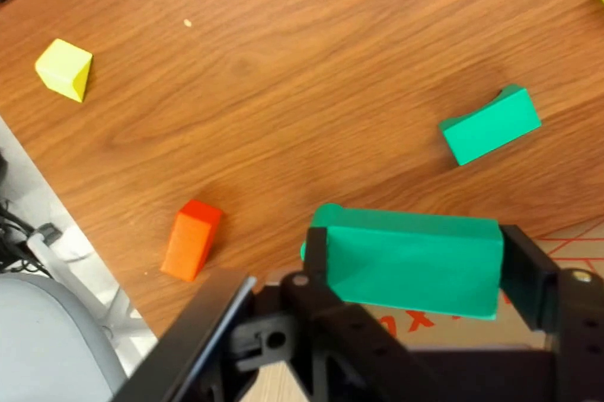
Width across the green arch block located at (492, 126), please.
3 cm
What is the true length of the green arch block located at (492, 126), not its size in pixels?
About 7 cm.
When you look at this photo, can you tell me which of the two, the rectangular green block located at (415, 272) or the table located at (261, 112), is positioned farther away from the camera that took it?
I'd go with the table.
How long would a straight line from the green arch block located at (492, 126) to the table be?
Just about 18 cm.
